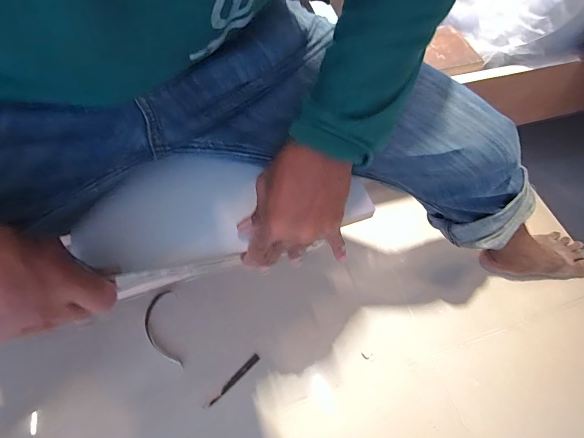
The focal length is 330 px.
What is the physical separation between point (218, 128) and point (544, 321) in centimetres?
70.5

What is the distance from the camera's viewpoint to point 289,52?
32.3cm

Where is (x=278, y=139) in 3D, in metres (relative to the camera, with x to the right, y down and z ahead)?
(-0.013, -0.086, 0.359)

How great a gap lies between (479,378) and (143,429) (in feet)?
1.987

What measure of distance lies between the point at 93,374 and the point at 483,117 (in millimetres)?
739

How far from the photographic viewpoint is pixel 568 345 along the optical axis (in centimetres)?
59.7

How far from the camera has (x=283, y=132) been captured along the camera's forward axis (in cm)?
35.4

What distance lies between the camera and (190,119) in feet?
1.081

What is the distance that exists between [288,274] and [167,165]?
0.394 meters

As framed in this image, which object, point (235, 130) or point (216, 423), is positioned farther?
point (216, 423)

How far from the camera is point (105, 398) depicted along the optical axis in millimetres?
607

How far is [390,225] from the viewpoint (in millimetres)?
725

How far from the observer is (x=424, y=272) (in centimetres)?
71.1

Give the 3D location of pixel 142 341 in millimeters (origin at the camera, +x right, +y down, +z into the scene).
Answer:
(-280, 232, 651)

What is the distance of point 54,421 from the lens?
590 mm

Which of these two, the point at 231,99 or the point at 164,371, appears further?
the point at 164,371

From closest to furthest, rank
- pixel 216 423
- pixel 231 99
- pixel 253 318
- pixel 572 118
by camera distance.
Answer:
pixel 231 99, pixel 216 423, pixel 253 318, pixel 572 118

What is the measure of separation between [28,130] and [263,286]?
1.574 ft

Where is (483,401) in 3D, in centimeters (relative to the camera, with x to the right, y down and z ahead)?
(34.9, 33.2, 57.9)

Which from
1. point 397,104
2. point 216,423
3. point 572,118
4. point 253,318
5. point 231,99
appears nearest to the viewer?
point 397,104

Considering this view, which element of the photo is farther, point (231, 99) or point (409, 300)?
point (409, 300)

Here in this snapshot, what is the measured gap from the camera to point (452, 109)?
0.340 metres

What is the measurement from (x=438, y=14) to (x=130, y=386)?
2.328 feet
